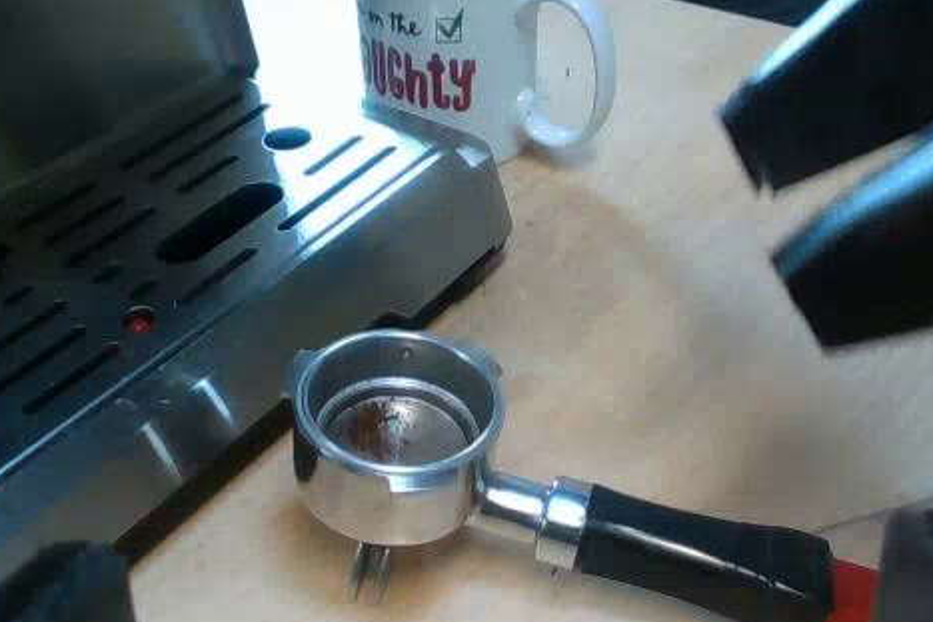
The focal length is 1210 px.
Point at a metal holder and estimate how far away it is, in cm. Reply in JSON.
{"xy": [394, 435], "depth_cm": 35.6}
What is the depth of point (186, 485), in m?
0.405
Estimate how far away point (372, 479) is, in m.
0.317
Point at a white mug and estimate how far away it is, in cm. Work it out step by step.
Position in the image: (450, 21)
Edge pixels: (358, 37), (607, 24)
Span in the image = √((607 − 358)² + (37 − 24)²) = 249 px
True span ≈ 11.0 cm
Distance from the camera = focal length × true span / span in the image = 1210 × 11.0 / 249 = 53.5 cm
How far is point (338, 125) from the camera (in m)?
0.475
